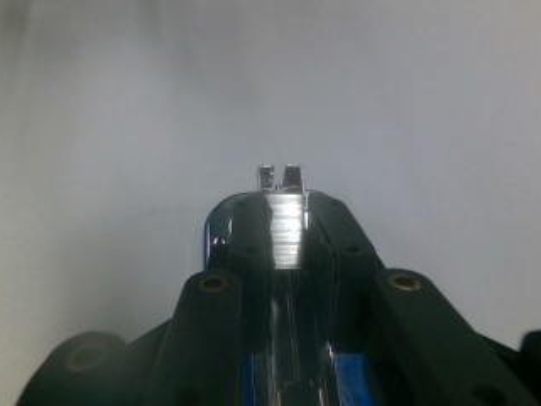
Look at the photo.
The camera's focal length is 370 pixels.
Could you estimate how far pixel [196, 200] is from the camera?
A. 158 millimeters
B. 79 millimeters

A.

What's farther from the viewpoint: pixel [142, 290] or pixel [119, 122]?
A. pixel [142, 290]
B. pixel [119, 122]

B.

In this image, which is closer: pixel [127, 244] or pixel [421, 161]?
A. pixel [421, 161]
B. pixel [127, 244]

B.

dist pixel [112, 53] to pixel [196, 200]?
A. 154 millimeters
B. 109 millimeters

B.

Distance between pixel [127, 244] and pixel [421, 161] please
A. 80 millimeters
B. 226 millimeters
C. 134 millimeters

C.

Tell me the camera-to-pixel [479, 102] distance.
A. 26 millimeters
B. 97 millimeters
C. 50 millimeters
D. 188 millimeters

D.

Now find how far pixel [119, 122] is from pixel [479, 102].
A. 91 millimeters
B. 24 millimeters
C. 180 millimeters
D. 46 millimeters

C.

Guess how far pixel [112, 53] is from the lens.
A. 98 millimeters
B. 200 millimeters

B.

